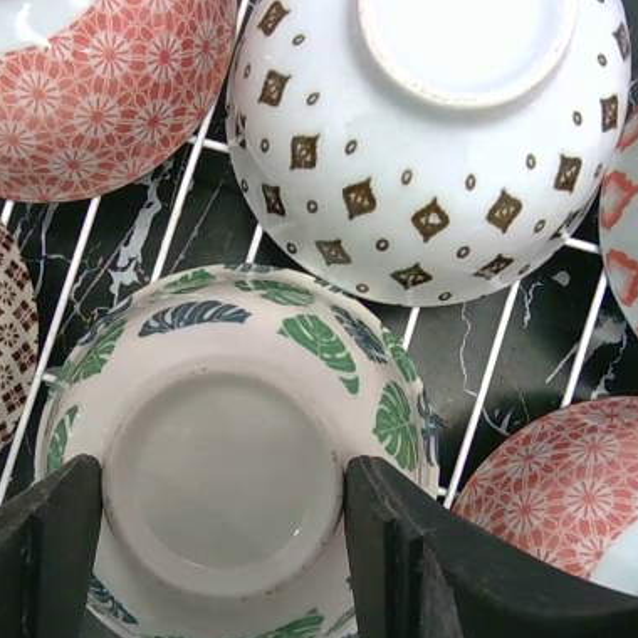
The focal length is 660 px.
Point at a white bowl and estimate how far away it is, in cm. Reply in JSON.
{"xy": [423, 131], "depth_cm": 15.2}
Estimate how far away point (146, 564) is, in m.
0.144
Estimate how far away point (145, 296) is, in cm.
19.0
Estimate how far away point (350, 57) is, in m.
0.151
